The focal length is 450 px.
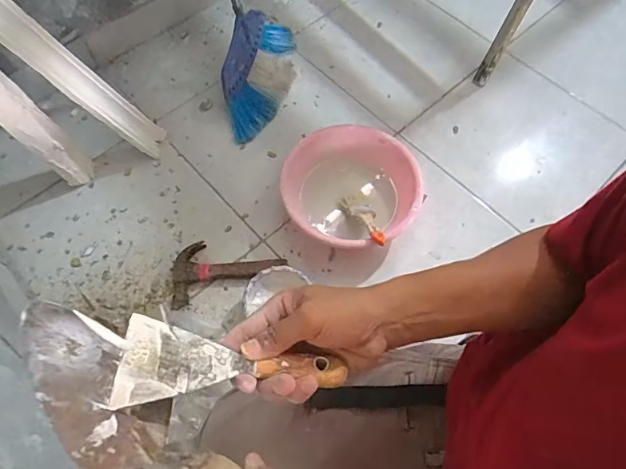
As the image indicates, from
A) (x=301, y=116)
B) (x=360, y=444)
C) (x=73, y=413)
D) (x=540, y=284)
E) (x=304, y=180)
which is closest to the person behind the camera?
(x=73, y=413)

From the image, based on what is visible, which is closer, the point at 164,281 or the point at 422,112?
the point at 164,281

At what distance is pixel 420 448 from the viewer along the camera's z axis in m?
0.491

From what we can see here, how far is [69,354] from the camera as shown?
32.0cm

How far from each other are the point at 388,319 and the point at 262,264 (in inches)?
20.13

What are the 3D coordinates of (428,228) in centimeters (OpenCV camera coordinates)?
(24.0, -1.2, 92.5)

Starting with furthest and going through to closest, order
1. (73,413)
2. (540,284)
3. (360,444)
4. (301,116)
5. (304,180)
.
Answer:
(301,116)
(304,180)
(360,444)
(540,284)
(73,413)

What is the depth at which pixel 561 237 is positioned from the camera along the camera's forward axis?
38.9 centimetres

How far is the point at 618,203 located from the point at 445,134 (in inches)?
30.14

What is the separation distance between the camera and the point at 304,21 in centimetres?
118.3

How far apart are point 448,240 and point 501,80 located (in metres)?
0.447

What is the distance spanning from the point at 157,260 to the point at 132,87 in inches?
18.24

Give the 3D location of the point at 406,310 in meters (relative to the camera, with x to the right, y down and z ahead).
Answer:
(0.080, 0.064, 0.384)

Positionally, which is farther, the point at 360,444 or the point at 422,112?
the point at 422,112

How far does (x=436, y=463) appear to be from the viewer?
478 millimetres

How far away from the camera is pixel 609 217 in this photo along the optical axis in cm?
31.1

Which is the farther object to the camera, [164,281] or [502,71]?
[502,71]

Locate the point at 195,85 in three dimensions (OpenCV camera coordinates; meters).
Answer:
(-0.288, -0.367, 1.086)

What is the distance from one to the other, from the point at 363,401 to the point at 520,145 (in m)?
0.763

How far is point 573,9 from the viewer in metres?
1.170

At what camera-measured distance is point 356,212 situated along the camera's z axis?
0.891 m

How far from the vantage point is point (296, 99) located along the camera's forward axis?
3.506ft

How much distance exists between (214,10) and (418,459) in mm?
1140
